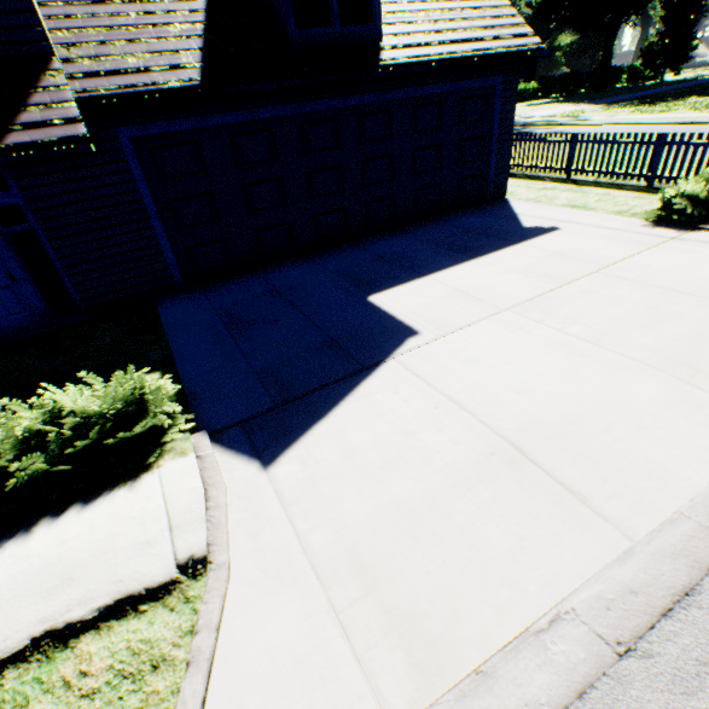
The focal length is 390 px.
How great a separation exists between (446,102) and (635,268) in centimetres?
599

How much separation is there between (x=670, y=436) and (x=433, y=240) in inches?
259

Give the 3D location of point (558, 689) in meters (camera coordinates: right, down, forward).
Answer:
(1.19, 1.95, 2.23)

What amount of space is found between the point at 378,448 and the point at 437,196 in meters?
8.72

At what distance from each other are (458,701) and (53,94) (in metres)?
8.38

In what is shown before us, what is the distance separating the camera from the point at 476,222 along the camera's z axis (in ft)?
32.6

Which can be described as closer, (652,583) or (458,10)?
(652,583)

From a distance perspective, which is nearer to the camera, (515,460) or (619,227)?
(515,460)

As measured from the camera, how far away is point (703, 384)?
4125 millimetres

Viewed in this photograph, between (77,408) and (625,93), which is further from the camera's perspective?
(625,93)

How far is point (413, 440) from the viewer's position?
153 inches

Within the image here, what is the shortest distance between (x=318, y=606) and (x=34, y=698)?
1830mm

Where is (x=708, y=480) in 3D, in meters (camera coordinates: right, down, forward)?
(2.94, 1.05, 3.23)

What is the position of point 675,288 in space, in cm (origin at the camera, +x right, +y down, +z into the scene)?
(487, -100, 594)

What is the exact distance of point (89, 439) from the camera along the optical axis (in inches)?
148

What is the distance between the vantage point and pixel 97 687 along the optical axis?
7.84 ft

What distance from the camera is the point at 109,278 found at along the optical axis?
24.6 ft

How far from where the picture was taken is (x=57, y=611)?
2.81m

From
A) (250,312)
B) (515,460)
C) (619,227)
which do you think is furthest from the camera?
(619,227)

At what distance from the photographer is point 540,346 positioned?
5071mm

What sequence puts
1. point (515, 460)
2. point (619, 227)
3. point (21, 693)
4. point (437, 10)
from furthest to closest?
point (437, 10) → point (619, 227) → point (515, 460) → point (21, 693)

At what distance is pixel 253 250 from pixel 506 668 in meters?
8.30

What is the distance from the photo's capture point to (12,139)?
5222 mm
